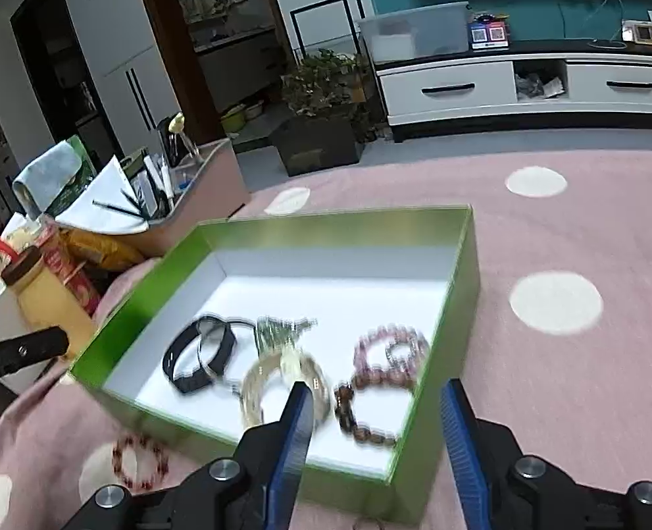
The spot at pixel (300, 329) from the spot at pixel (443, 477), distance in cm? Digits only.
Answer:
17.6
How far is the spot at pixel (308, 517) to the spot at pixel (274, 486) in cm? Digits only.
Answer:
16.4
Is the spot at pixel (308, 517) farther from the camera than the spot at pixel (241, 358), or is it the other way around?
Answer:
spot at pixel (241, 358)
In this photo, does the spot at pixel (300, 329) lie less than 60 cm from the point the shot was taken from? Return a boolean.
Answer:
true
